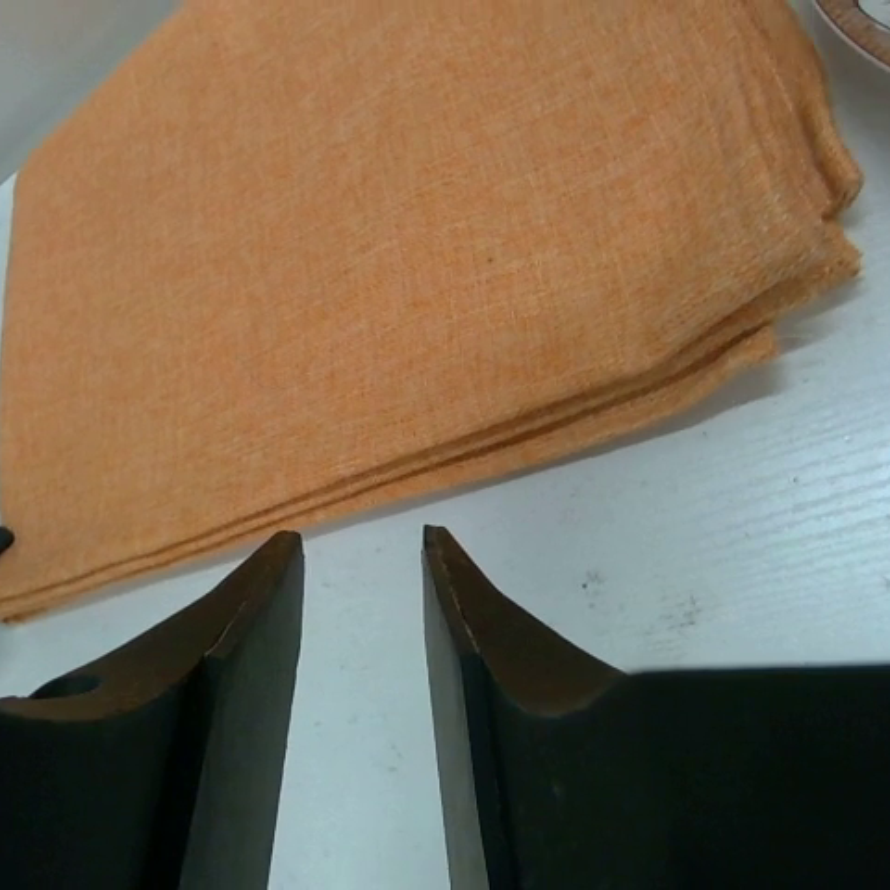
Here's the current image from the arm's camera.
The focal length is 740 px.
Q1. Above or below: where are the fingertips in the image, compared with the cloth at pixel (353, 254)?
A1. In the image, the fingertips are below the cloth at pixel (353, 254).

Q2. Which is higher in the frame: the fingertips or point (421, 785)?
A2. The fingertips are higher in the frame.

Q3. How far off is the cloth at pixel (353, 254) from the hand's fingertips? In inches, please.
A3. Close to 8.1 inches.

